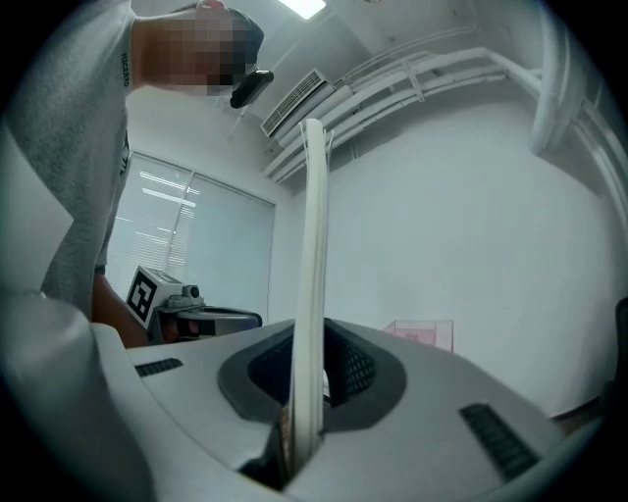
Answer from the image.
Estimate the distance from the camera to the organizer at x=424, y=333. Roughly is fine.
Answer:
56 centimeters
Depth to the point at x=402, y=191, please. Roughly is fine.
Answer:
100 centimeters
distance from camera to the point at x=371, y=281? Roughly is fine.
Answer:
107 centimeters
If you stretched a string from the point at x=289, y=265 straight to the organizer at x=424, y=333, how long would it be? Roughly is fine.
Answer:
144 centimeters
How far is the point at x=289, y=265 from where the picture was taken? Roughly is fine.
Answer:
172 centimeters
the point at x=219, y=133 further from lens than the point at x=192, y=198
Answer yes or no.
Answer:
Yes
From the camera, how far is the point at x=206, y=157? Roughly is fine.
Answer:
122 centimeters
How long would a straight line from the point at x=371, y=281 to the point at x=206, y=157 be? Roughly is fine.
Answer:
200 centimeters
